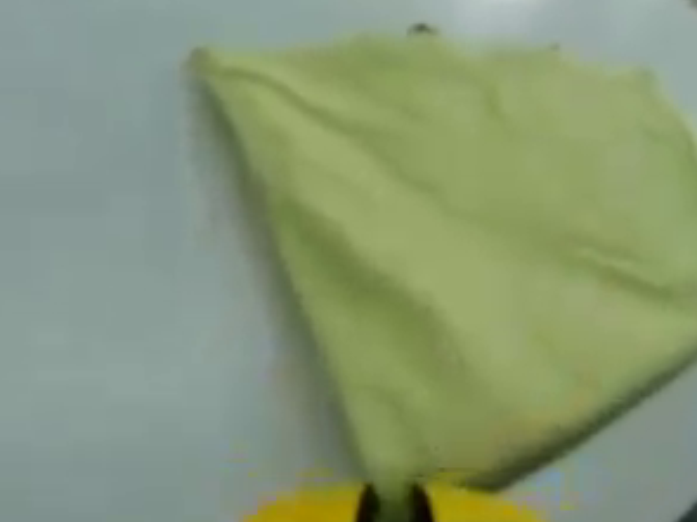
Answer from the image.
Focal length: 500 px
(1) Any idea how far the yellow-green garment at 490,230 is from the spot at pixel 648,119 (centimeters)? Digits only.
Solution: 21.7
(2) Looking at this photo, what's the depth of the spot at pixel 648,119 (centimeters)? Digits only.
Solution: 31.3
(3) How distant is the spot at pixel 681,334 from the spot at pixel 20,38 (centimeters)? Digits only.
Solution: 35.9
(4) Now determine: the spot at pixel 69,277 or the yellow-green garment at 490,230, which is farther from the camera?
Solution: yellow-green garment at 490,230
